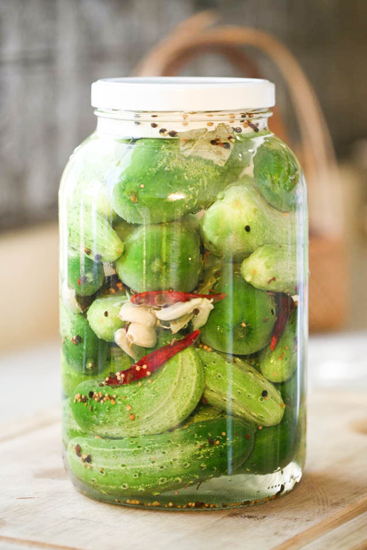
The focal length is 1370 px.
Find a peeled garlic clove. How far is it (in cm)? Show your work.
Pixel: (178, 309)
Endpoints: (157, 317), (203, 298)
Size in pixels = √((203 - 157)² + (317 - 298)²) = 50 px
Actual size ≈ 2.9 cm
Depth = focal length · actual size / size in pixels = 1370 · 2.9 / 50 = 79.5 cm
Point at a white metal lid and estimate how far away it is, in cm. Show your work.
Pixel: (182, 93)
Endpoints: (91, 93), (274, 93)
Size in pixels = 274 - 91 = 183 px
Actual size ≈ 10.8 cm
Depth = focal length · actual size / size in pixels = 1370 · 10.8 / 183 = 80.9 cm
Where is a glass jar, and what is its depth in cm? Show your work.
Pixel: (185, 298)
Endpoints: (181, 81), (185, 506)
Size in pixels = √((185 - 181)² + (506 - 81)²) = 425 px
Actual size ≈ 25.4 cm
Depth = focal length · actual size / size in pixels = 1370 · 25.4 / 425 = 81.9 cm
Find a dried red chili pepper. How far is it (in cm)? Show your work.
Pixel: (170, 297)
Endpoints: (130, 298), (226, 295)
Size in pixels = √((226 - 130)² + (298 - 295)²) = 96 px
Actual size ≈ 5.6 cm
Depth = focal length · actual size / size in pixels = 1370 · 5.6 / 96 = 79.9 cm
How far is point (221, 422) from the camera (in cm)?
81.4
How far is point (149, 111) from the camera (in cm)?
80.3
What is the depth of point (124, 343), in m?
0.807
